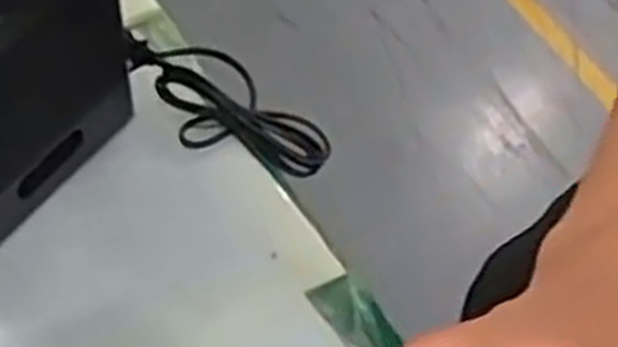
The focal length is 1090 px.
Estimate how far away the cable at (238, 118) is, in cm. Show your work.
Edges: (129, 70), (319, 128)
True size ≈ 15.6 cm
Size in the image = √((319 - 129)² + (128 - 70)²) = 199 px
Depth = focal length · true size / size in the image = 1090 · 15.6 / 199 = 85.4 cm
